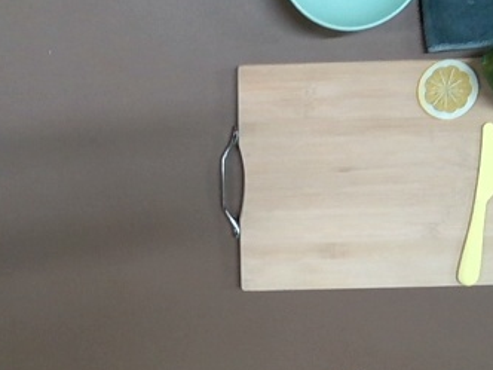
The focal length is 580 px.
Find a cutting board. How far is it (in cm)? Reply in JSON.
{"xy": [360, 183], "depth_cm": 58.5}
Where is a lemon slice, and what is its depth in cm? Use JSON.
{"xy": [449, 82], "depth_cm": 55.7}
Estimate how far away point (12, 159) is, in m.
0.591
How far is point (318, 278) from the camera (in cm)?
61.0
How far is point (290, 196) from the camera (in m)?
0.590
